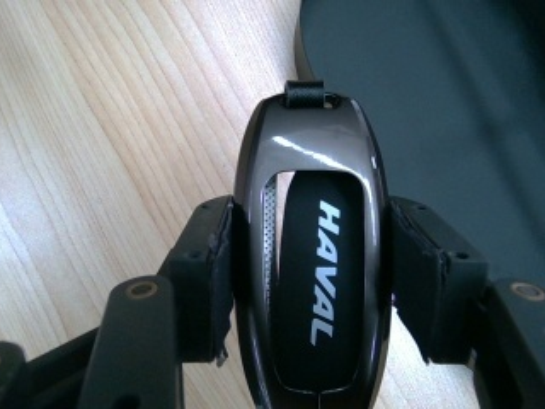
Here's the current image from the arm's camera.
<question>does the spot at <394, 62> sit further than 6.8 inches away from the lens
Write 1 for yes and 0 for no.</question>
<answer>1</answer>
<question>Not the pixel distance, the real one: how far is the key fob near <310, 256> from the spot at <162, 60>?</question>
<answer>around 6.9 inches</answer>
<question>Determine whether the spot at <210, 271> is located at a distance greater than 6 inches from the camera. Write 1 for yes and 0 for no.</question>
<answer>0</answer>
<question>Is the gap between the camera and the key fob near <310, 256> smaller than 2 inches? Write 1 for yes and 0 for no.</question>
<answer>0</answer>
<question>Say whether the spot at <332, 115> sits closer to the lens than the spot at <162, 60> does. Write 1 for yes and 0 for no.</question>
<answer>1</answer>
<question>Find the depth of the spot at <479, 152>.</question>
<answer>around 8.7 inches</answer>
